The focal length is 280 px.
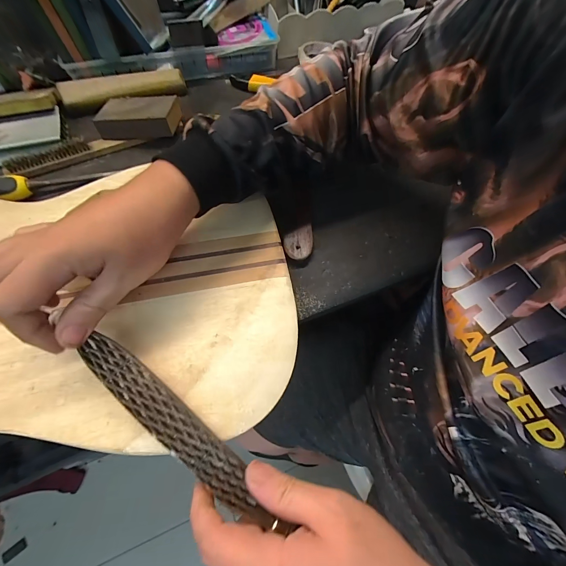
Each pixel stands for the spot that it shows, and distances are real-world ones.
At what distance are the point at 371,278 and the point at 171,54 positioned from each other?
0.464 m

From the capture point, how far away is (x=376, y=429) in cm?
40.8

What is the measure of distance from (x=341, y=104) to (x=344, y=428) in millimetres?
439

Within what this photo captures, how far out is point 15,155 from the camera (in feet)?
1.172

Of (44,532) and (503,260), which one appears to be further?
(44,532)

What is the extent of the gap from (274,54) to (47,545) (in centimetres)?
131.1

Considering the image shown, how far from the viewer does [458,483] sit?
277mm

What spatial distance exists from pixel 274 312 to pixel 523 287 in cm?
19.6

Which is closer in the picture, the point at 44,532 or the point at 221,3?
the point at 221,3

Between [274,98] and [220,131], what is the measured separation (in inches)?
2.73

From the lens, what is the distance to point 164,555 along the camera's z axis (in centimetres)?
76.5

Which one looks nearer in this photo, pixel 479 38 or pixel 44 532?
pixel 479 38

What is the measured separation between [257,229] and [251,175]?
0.215ft

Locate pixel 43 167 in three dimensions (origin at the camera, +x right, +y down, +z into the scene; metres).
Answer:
(-0.313, -0.151, 0.368)

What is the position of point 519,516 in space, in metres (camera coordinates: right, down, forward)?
(0.200, 0.198, 0.239)

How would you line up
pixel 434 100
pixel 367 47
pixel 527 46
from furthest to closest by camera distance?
1. pixel 367 47
2. pixel 434 100
3. pixel 527 46

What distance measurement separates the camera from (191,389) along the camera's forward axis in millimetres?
236

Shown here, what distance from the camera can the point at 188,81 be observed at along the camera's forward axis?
18.97 inches

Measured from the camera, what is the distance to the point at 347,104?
0.291 m

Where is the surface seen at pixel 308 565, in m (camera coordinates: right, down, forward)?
(0.015, 0.163, 0.162)

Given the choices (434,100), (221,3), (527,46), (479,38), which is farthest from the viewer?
(221,3)

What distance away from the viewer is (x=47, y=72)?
1.425 feet

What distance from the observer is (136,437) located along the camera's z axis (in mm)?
217
